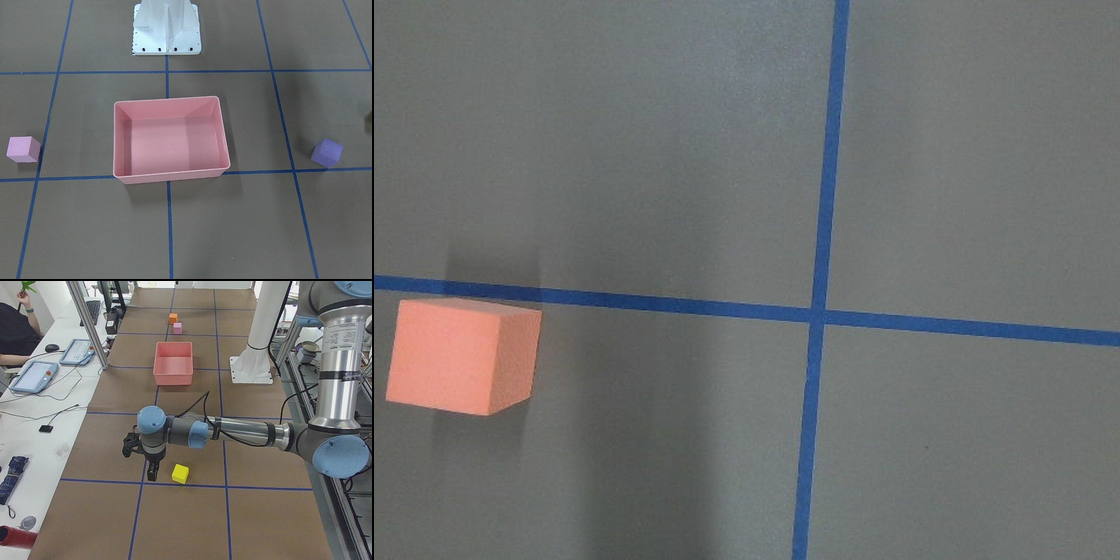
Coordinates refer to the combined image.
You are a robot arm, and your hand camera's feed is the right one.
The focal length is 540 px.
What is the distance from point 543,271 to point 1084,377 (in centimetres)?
38.3

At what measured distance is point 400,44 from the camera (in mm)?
382

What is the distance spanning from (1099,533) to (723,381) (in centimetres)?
27.9

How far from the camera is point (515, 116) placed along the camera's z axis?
1.246 ft

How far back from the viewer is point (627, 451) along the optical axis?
374 mm

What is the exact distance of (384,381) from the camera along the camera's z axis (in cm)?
37.8

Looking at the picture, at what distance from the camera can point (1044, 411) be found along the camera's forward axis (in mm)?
370

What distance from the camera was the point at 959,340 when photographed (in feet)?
1.220

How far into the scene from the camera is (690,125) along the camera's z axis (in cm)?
37.8

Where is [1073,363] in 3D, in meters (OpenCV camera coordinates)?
(0.225, 0.059, 0.370)

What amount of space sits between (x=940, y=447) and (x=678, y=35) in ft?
1.116

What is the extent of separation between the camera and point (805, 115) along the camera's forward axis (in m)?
0.377

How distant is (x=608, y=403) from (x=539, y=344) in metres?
0.063

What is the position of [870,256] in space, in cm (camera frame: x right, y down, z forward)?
(8.6, -1.5, 37.4)
